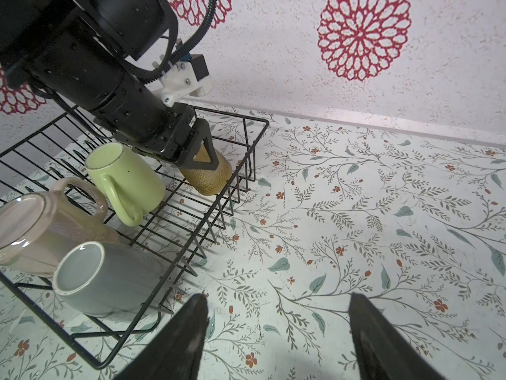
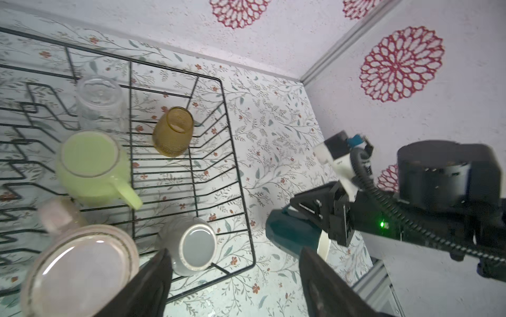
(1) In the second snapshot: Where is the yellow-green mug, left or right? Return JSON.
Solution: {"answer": "left"}
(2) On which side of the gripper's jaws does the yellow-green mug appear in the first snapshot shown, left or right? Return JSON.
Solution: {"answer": "left"}
